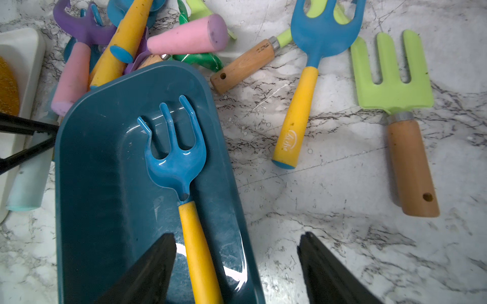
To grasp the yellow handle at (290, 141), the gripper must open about 2 cm.
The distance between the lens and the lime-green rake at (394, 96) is 18 cm.
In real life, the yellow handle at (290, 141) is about 10 cm long.
